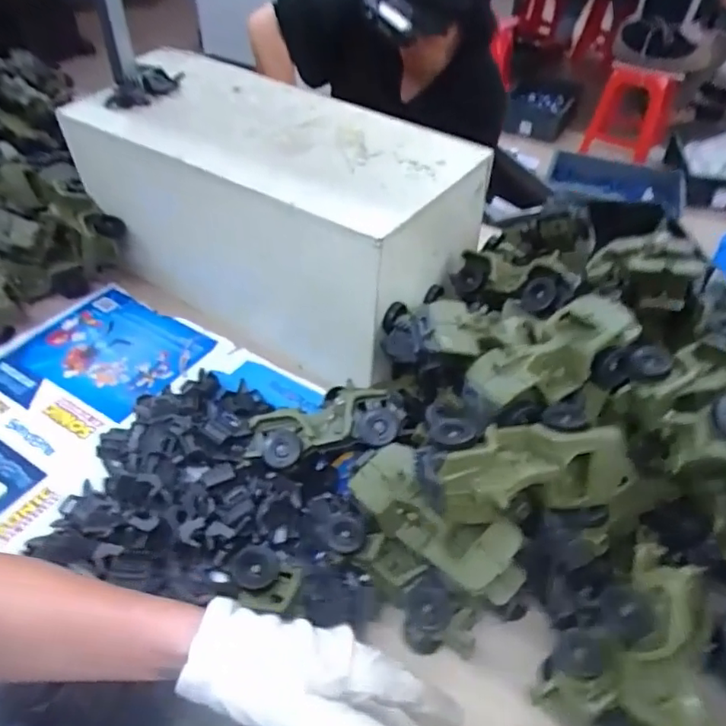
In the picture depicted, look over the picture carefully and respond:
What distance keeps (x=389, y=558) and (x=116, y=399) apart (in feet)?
1.500

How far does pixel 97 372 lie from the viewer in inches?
34.38

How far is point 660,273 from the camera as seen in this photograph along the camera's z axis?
65.3cm

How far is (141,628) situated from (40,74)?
60.92 inches

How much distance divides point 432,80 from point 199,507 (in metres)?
1.030

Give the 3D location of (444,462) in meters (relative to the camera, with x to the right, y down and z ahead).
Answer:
(0.073, 0.090, 0.525)

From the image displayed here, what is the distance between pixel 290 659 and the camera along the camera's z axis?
0.334m

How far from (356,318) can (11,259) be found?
59.2cm

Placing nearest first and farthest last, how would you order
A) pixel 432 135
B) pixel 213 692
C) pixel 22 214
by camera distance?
pixel 213 692 < pixel 432 135 < pixel 22 214

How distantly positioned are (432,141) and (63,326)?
650 millimetres

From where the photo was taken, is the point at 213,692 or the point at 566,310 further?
the point at 566,310

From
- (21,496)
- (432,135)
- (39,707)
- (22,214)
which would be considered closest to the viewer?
(39,707)

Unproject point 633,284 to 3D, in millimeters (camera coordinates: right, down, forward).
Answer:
(306, -89, 659)

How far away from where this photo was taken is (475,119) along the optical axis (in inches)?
53.70

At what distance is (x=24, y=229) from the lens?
901mm

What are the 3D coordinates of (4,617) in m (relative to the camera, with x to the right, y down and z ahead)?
(-0.224, 0.159, 0.364)

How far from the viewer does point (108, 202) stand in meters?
0.931

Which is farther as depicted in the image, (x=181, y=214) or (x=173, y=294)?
(x=173, y=294)

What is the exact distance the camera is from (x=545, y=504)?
0.571m

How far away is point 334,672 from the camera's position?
331 mm

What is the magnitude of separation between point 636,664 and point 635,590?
0.216ft

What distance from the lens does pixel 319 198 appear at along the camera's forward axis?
70.2cm

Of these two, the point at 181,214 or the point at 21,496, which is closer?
the point at 21,496
